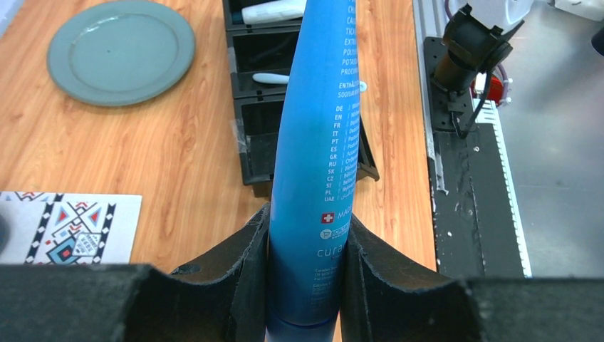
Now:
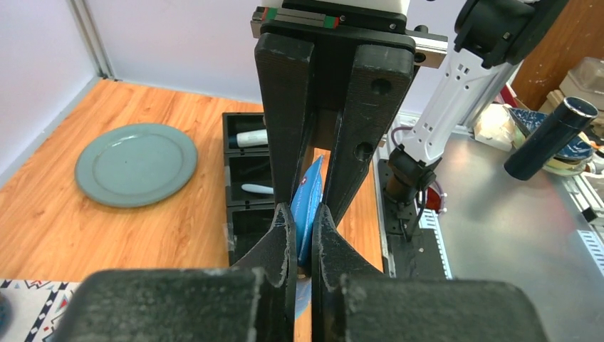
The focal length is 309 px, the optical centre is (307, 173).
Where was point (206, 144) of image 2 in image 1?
[205, 25]
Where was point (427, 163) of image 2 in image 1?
[505, 30]
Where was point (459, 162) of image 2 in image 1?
[529, 38]
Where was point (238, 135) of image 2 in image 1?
[244, 10]
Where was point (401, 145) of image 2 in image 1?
[466, 7]
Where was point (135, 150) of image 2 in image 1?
[118, 36]
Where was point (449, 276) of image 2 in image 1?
[509, 179]
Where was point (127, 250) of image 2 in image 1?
[125, 156]
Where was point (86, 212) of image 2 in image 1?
[71, 114]
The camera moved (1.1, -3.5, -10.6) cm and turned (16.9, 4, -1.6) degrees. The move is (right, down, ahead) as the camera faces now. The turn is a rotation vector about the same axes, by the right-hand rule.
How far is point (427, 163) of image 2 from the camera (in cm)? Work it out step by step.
Match in image 1: (505, 30)
Lens distortion: small
Without the rotation = (505, 30) rotated by (-16.9, -4, 1.6) degrees = (464, 138)
Shift in x = 464 - 427 = 37 px
Pixels from centre = 464 - 307 = 157 px
Depth = (focal length * move right - pixels from centre * move ahead) / shift = (309 * 1.1 - 157 * (-10.6)) / 37 = (339.9 - (-1664.2)) / 37 = 2004.1 / 37 = 54.2 cm
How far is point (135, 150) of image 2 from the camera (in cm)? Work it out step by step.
Match in image 1: (118, 36)
Lens distortion: small
Without the rotation = (118, 36) rotated by (-16.9, -4, 1.6) degrees = (107, 126)
Shift in x = 107 - 135 = -28 px
Pixels from centre = 107 - 307 = -200 px
Depth = (focal length * move right - pixels from centre * move ahead) / shift = (309 * 1.1 - (-200) * (-10.6)) / (-28) = (339.9 - 2120) / (-28) = -1780.1 / (-28) = 63.6 cm
